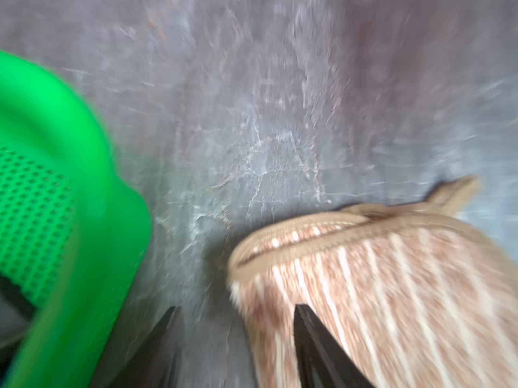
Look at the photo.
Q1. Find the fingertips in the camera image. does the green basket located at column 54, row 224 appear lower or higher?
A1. The green basket located at column 54, row 224 is higher in the camera image.

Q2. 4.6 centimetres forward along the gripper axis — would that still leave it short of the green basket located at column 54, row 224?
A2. yep

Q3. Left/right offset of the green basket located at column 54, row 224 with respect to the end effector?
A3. 15.4 centimetres to the left to line up with the green basket located at column 54, row 224.

